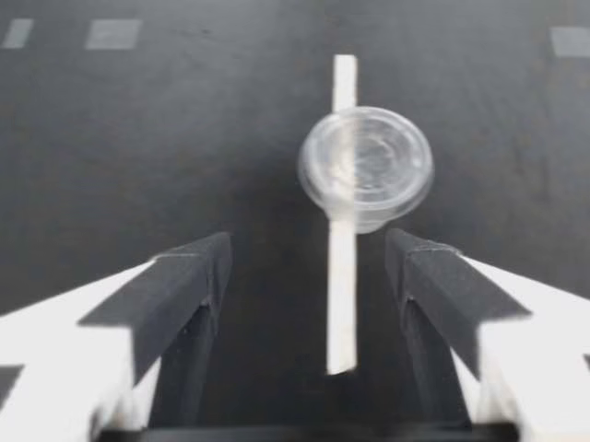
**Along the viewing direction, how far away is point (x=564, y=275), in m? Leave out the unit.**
0.219

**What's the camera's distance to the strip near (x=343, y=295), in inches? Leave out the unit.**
8.5

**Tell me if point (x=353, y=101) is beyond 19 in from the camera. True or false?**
false

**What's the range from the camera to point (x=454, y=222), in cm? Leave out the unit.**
23.0

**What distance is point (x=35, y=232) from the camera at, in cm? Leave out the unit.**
23.0

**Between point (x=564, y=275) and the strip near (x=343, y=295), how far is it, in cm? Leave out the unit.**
8.3

